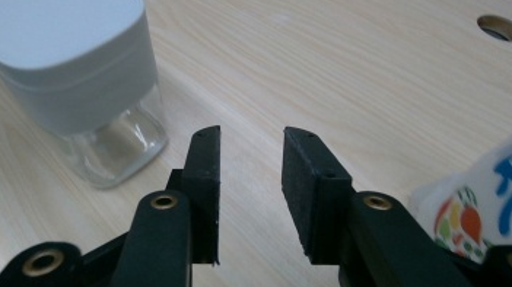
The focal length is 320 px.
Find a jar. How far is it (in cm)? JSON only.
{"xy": [64, 53], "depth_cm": 13.0}
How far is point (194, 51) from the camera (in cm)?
30.5
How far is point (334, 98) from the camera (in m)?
0.28
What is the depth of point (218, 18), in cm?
33.7
